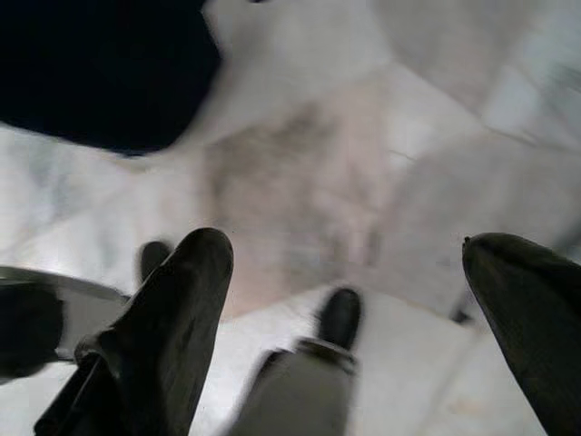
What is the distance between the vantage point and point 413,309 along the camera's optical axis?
60.2 centimetres

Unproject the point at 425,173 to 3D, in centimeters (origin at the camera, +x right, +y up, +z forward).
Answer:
(22.1, 6.5, 60.6)

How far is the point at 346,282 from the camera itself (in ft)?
2.032

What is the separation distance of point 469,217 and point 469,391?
281 mm

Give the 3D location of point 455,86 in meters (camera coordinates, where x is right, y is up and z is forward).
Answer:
(0.270, 0.208, 0.602)

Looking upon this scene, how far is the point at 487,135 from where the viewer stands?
1.947 ft

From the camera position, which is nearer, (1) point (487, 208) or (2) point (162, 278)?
(2) point (162, 278)

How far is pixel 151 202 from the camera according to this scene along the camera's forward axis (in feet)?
2.209

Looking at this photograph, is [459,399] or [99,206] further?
[99,206]

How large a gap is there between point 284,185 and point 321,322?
0.786ft

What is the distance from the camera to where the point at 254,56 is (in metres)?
0.674

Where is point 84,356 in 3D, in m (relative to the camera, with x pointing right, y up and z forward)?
(-0.035, -0.024, 0.062)

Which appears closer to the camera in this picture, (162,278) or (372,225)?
(162,278)

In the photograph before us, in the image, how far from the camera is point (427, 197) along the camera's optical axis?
23.79 inches

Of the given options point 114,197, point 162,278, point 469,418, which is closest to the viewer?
point 162,278

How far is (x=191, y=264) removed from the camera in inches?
3.03

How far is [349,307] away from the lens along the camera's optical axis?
0.598 metres

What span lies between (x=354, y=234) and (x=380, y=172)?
0.114 meters

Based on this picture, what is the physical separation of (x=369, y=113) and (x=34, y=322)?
542 millimetres

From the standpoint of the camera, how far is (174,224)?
2.185 feet

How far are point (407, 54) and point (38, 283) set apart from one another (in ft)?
2.017

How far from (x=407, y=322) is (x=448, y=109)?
0.358 meters

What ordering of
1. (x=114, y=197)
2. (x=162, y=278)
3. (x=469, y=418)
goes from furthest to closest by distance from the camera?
(x=114, y=197)
(x=469, y=418)
(x=162, y=278)
